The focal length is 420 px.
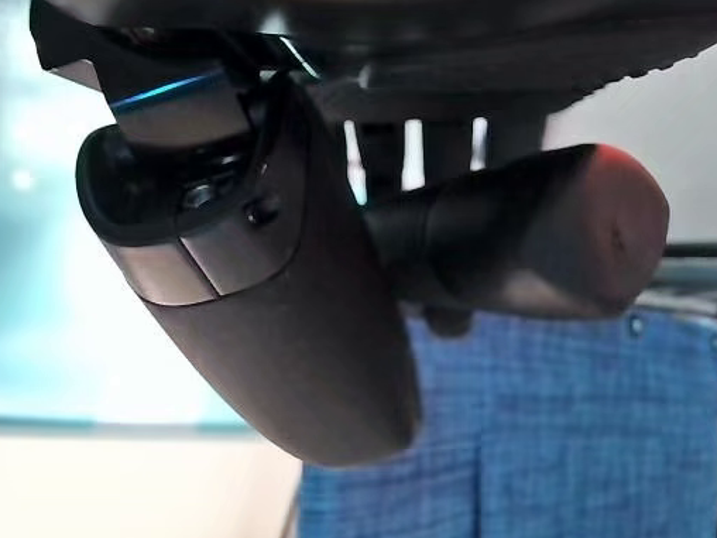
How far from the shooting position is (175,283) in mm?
65

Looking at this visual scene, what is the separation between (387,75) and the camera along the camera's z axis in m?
0.061

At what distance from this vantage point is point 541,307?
0.272ft

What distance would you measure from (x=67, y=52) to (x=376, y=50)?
4.1 cm

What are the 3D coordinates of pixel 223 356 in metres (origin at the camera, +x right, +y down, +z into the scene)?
(-0.023, 0.015, 0.076)

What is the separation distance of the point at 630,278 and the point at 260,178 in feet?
0.238

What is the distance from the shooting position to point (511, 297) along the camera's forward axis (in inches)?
3.33

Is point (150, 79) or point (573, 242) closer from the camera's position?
point (150, 79)

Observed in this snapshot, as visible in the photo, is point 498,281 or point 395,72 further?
point 498,281

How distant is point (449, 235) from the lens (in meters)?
0.095

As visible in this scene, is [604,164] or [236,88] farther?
[604,164]

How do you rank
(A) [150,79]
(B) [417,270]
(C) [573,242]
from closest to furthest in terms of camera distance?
(A) [150,79]
(C) [573,242]
(B) [417,270]

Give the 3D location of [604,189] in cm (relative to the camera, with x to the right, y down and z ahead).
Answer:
(4.9, -1.6, 8.1)

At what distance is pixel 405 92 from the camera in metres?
0.074

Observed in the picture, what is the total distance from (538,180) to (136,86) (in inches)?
2.78

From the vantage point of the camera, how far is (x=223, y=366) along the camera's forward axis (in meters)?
0.078

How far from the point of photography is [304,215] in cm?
6.6

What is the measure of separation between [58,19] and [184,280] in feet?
0.123

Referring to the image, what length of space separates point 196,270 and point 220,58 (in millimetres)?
29

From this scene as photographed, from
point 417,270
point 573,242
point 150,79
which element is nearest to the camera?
point 150,79

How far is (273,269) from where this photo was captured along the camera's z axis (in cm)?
6.5

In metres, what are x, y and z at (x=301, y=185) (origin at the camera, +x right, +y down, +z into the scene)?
(-0.009, -0.013, 0.065)
